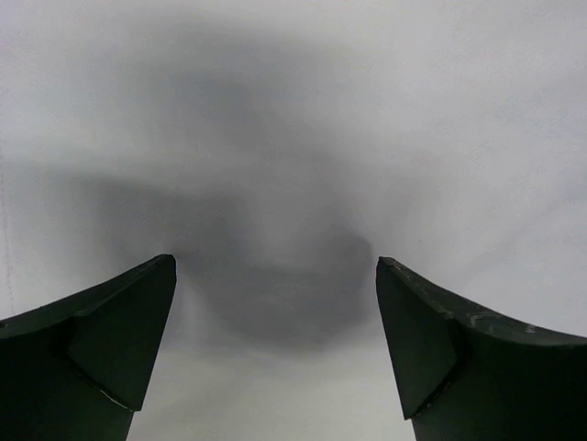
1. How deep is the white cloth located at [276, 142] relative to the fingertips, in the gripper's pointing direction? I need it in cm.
roughly 2.9 centimetres
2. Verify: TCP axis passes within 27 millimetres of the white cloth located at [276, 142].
no
